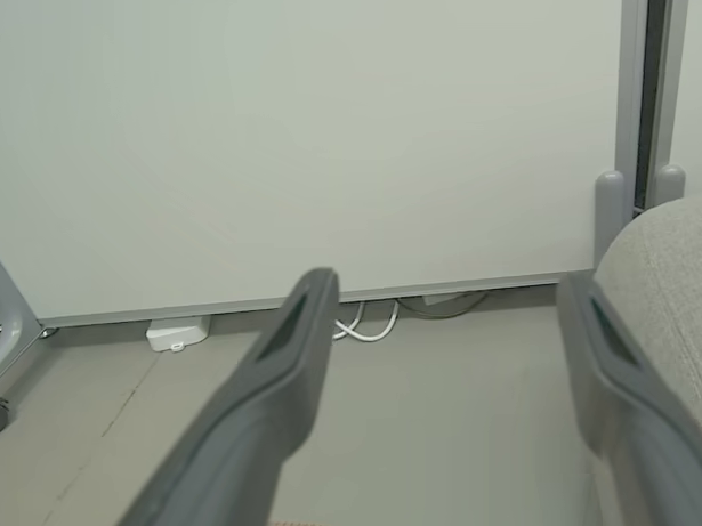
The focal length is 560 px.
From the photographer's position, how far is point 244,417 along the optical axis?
7.8 cm

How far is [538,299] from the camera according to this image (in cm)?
89.6

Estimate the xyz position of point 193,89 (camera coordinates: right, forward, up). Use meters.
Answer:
(-0.197, 0.751, 0.222)

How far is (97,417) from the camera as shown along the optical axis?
91.1 cm

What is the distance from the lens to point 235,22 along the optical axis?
0.69 metres

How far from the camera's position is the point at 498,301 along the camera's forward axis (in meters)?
0.92

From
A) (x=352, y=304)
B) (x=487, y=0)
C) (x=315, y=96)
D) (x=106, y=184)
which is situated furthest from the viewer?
(x=352, y=304)

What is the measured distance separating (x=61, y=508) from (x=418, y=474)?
46.1 cm

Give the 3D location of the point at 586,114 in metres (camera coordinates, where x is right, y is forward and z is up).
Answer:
(0.299, 0.673, 0.192)

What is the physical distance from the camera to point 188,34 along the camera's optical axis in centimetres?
71.1

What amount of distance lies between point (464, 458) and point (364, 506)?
0.13 metres

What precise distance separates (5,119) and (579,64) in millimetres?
757

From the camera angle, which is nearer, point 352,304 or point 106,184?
point 106,184

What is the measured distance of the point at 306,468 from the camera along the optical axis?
736 mm

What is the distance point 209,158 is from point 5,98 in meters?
0.27

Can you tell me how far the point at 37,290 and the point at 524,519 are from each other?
2.740 ft

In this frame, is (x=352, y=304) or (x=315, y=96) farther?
(x=352, y=304)

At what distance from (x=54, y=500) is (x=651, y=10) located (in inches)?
38.22

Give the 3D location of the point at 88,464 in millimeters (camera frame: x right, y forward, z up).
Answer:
(-355, 831, -277)

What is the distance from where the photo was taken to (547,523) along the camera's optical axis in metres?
0.59

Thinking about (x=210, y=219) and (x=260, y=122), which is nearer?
(x=260, y=122)

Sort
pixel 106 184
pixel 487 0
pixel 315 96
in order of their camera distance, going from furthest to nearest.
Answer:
1. pixel 106 184
2. pixel 315 96
3. pixel 487 0

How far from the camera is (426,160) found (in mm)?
749
